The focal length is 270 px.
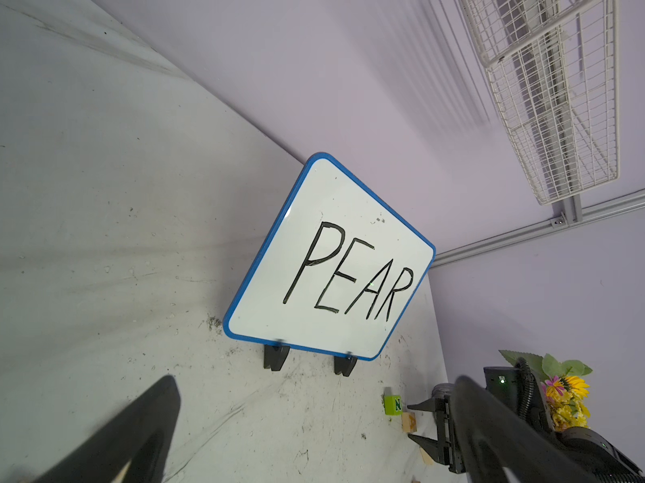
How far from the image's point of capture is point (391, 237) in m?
0.384

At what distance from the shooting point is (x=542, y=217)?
748 mm

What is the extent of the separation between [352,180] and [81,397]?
11.81 inches

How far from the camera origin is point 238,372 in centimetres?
30.8

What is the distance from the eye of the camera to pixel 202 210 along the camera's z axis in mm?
337

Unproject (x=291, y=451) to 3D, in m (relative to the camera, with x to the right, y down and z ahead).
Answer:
(-0.037, 0.236, 0.330)

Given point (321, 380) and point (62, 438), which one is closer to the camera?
point (62, 438)

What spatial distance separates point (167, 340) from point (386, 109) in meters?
0.450

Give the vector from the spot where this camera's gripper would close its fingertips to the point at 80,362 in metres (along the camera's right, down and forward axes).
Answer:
(-0.191, 0.040, 0.117)

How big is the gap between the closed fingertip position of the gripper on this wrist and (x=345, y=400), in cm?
37.8

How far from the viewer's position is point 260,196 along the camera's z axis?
421 mm

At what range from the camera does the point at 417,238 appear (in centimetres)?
41.8

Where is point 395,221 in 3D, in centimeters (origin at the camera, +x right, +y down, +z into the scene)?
(10.0, -2.6, 37.5)

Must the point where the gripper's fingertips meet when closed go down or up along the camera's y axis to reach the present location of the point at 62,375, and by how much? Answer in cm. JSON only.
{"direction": "down", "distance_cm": 4.6}

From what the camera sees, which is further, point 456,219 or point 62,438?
point 456,219

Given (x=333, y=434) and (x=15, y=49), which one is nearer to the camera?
(x=15, y=49)

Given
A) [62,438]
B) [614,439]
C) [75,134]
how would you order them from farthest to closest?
[614,439]
[75,134]
[62,438]

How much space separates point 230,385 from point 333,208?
0.707ft

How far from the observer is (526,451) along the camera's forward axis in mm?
65

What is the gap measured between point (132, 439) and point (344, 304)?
1.049 ft

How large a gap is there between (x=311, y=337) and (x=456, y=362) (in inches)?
25.31

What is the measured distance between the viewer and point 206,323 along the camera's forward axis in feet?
0.977

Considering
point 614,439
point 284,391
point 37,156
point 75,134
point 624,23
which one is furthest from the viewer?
point 614,439

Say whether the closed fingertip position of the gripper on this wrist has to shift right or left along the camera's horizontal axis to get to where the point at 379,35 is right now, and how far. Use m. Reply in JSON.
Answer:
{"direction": "right", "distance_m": 0.081}

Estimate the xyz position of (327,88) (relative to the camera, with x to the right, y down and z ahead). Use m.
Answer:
(0.008, -0.230, 0.433)

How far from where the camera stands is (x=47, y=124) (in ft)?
0.797

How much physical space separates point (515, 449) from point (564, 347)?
83.9cm
